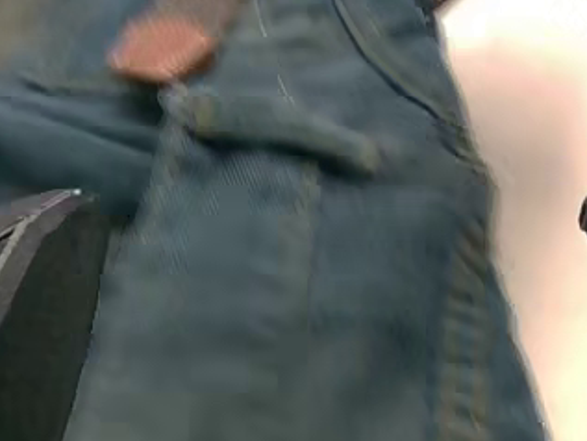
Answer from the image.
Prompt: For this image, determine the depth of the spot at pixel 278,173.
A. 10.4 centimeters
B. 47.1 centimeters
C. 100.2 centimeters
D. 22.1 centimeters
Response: D

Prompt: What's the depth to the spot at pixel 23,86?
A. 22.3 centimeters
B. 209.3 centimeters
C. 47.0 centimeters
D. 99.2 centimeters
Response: A

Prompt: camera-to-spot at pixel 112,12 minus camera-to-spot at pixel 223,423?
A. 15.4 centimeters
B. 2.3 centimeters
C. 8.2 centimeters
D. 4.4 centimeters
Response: C

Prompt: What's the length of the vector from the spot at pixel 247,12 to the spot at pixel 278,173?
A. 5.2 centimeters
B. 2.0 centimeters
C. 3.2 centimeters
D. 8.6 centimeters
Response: D

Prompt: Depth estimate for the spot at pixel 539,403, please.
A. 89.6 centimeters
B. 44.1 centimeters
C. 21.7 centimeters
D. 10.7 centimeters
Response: C

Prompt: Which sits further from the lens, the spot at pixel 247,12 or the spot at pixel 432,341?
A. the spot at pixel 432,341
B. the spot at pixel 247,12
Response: B

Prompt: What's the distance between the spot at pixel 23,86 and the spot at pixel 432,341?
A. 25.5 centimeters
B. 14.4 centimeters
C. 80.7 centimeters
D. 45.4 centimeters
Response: B

